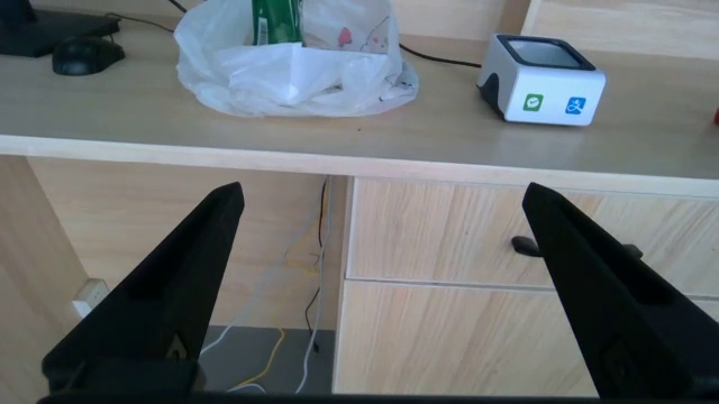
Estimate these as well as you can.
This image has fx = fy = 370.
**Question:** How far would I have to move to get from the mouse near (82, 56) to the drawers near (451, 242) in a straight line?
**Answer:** In the real scene, the mouse near (82, 56) and the drawers near (451, 242) are separated by 45.8 centimeters, point to point.

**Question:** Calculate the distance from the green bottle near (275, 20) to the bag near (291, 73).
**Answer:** A string stretched from the green bottle near (275, 20) to the bag near (291, 73) would measure 20.5 centimeters.

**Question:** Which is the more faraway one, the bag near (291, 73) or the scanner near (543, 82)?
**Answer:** Comparing the bag near (291, 73) with the scanner near (543, 82), the object at greater depth is the scanner.

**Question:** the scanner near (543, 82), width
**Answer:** The scanner near (543, 82) is roughly 13.0 centimeters across.

